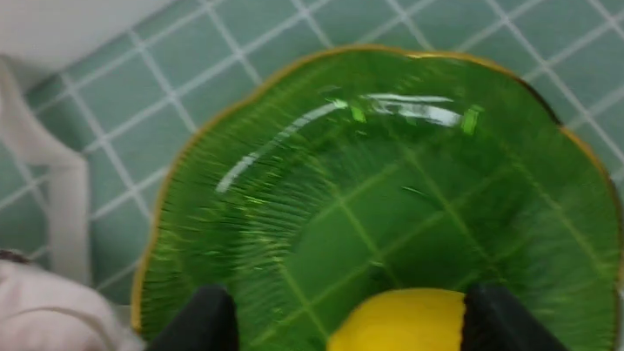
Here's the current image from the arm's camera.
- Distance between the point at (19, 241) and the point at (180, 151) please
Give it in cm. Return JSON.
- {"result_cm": 10.5}
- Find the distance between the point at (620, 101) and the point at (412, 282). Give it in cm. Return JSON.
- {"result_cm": 15.9}
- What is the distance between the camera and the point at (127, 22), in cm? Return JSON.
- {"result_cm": 48.7}
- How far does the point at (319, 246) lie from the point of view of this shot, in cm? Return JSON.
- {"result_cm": 43.9}
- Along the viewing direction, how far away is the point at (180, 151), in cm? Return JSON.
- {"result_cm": 46.4}
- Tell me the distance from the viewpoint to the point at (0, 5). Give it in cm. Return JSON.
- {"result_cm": 41.0}
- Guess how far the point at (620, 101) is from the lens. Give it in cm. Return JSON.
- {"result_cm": 44.5}
